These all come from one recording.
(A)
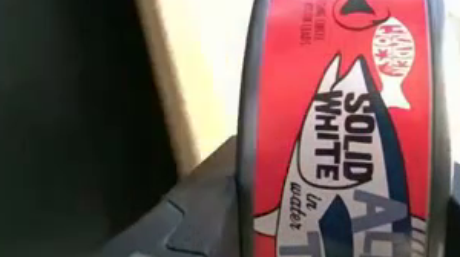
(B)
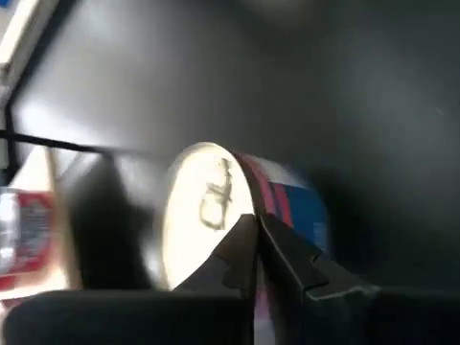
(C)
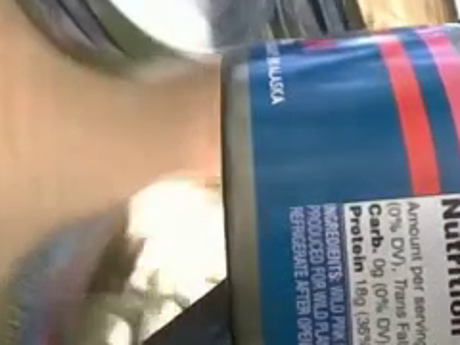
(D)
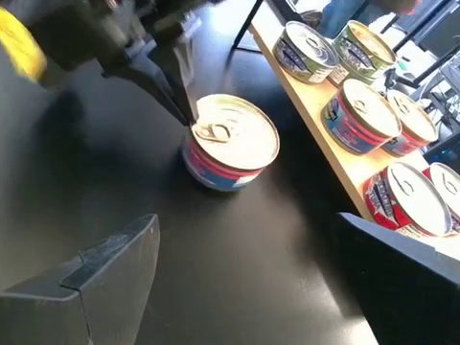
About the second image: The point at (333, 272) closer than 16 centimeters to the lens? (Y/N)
Y
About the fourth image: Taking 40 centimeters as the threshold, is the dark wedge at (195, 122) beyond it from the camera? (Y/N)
N
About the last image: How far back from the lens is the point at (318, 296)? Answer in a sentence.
The range from the camera to the point at (318, 296) is 28.9 centimeters.
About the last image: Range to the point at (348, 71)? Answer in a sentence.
The range from the camera to the point at (348, 71) is 43.4 centimeters.
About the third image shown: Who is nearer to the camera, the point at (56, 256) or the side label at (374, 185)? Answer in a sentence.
Between the point at (56, 256) and the side label at (374, 185), the one more in the foreground is the side label at (374, 185).
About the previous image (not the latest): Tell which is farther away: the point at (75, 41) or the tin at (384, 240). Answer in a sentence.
Between the tin at (384, 240) and the point at (75, 41), the one that lies farther from the camera is the point at (75, 41).
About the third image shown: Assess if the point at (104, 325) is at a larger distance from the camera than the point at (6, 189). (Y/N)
N
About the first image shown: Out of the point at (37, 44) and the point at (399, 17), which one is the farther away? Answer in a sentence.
Comparing the point at (399, 17) and the point at (37, 44), the more distant object is the point at (37, 44).
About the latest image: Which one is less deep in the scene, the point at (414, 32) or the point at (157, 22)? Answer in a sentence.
Of the point at (414, 32) and the point at (157, 22), the one in front from the camera's view is the point at (157, 22).
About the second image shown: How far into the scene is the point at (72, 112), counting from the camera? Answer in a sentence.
The point at (72, 112) appears at a camera distance of 39.7 centimeters.
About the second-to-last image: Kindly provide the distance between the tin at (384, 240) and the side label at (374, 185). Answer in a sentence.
A straight line from the tin at (384, 240) to the side label at (374, 185) would be 0.7 centimeters long.
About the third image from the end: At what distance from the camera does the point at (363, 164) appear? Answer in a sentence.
The estimated depth of the point at (363, 164) from the camera is 16.6 centimeters.
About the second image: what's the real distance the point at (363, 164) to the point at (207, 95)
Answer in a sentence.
The Euclidean distance from the point at (363, 164) to the point at (207, 95) measures 13.3 centimeters.
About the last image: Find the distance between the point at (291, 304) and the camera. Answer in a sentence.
Looking through the camera, the point at (291, 304) is about 27.0 centimeters away.
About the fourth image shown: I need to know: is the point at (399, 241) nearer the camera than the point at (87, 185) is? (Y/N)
Y
